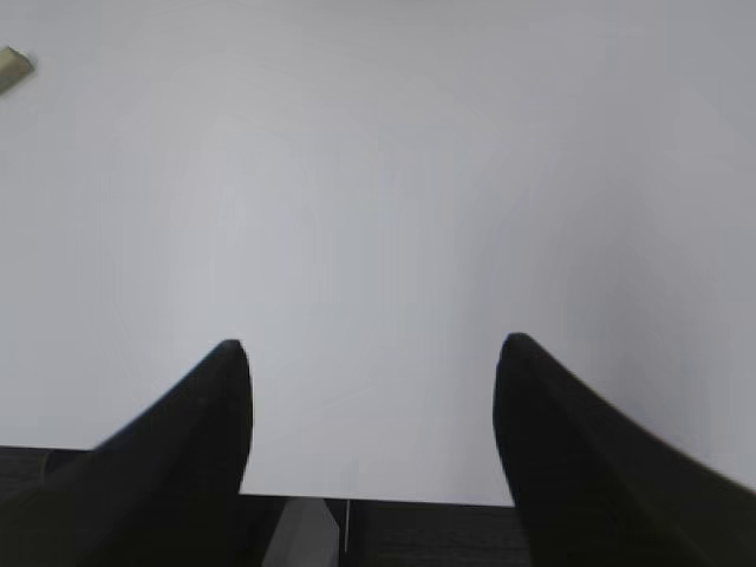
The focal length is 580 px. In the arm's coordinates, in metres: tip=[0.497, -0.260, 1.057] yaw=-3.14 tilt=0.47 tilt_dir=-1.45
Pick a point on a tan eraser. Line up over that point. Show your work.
Tan eraser: at (14, 65)
Where the gripper would land: (391, 314)
Offset right in the picture ≈ -0.249 m
Offset up in the picture ≈ 0.166 m
Picture right, in the arm's axes = (cos(yaw), sin(yaw)) = (cos(-3.14), sin(-3.14)) = (-1.000, -0.002)
Picture up, in the arm's axes = (-sin(yaw), cos(yaw)) = (0.002, -1.000)
Move = offset right × picture right + offset up × picture up = -0.249 × (-1.000, -0.002) + 0.166 × (0.002, -1.000) = (0.249, -0.166) m
Target = tip + move = (0.497, -0.260) + (0.249, -0.166) = (0.746, -0.426) m
Length of the move = √(0.249² + (-0.166)²) = 0.299 m
Lined up before the move (within 0.02 m)? 0.299 ≥ 0.02, so no
